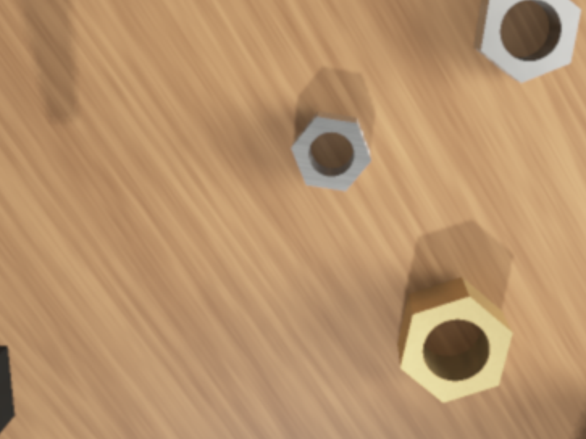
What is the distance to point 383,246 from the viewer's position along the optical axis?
147 mm

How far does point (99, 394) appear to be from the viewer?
16.1cm

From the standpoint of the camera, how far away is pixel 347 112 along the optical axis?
140 mm

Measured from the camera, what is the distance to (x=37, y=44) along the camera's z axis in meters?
0.140

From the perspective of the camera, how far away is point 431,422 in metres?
0.158

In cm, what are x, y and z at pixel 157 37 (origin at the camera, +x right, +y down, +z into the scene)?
(-2.5, -3.3, 13.8)

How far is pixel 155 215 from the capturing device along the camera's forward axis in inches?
5.84

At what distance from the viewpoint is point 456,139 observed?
0.458 ft

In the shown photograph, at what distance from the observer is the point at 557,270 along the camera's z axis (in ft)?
0.479
